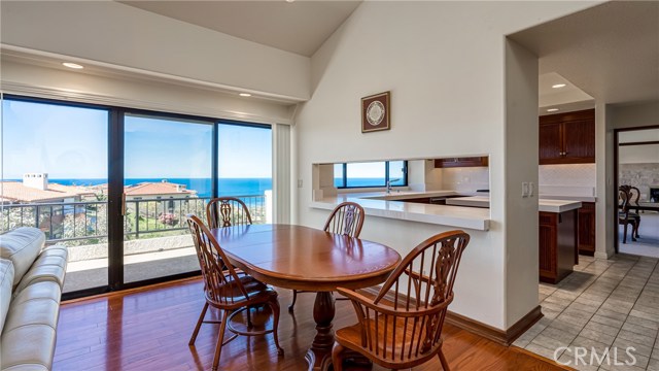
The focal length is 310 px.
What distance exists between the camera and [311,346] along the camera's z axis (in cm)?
215

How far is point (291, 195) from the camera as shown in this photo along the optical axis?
4.55m

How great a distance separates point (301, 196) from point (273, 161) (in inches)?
25.1

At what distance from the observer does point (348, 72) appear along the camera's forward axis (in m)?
3.65

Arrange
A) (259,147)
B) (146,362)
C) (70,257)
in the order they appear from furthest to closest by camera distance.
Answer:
(259,147), (70,257), (146,362)

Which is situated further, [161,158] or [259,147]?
[259,147]

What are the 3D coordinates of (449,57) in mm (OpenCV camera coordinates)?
(1006, -1075, 2619)

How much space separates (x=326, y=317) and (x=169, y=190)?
2.71 metres

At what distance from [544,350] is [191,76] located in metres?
3.87

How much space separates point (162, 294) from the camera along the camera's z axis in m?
3.32

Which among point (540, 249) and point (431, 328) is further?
point (540, 249)

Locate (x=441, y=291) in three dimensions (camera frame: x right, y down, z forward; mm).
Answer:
(525, 496, 1468)

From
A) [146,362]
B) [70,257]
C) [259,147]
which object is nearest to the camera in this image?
[146,362]

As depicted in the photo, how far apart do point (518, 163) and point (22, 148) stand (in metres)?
4.34

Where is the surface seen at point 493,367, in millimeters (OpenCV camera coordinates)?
(1068, 1182, 2031)

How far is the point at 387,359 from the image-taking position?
1.42 metres

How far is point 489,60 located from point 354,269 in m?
1.86

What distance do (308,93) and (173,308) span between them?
2.97 metres

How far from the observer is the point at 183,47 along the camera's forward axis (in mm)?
3189

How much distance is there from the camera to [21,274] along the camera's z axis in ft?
5.66

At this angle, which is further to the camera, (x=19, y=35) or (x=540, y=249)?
(x=540, y=249)

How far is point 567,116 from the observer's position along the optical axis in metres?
4.96

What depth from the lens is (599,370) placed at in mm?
1981
